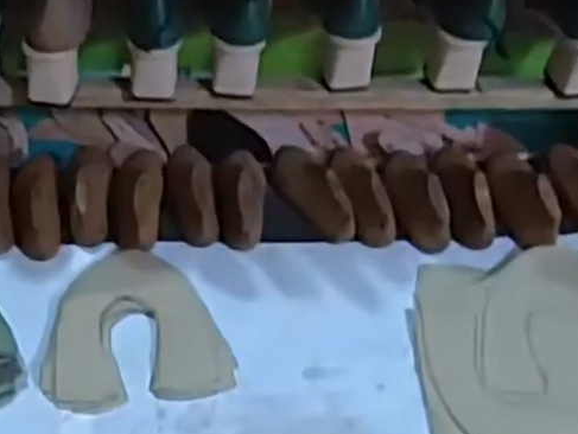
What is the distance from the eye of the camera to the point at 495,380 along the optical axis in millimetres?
827

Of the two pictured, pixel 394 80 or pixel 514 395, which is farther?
pixel 394 80

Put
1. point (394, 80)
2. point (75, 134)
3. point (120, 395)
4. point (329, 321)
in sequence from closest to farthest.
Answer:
point (120, 395) → point (329, 321) → point (394, 80) → point (75, 134)

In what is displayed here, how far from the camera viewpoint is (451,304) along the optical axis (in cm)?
88.2

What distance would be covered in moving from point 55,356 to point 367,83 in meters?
0.42

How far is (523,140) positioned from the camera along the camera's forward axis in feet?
4.23

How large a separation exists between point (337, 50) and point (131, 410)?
42.2 centimetres

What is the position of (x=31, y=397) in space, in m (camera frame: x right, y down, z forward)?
(-0.235, 0.166, 0.750)

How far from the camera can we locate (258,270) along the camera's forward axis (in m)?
0.88

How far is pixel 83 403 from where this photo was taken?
75.8cm

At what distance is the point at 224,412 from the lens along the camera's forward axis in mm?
773

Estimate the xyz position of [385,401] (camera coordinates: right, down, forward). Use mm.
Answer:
(88, 171, 803)

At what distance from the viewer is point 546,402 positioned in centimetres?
81.3

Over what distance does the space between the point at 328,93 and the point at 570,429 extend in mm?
402

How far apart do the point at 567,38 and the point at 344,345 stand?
39.0 cm

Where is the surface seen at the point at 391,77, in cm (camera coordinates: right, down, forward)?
(10.5, -14.7, 96.6)

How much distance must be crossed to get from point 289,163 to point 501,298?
0.26m

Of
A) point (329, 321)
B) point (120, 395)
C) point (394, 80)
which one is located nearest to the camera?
point (120, 395)

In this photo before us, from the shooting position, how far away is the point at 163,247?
0.88 m

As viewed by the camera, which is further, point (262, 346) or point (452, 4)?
point (452, 4)

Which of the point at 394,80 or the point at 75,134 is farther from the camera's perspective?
the point at 75,134

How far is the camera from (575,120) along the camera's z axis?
1239 millimetres

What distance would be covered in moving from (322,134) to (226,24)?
0.41m
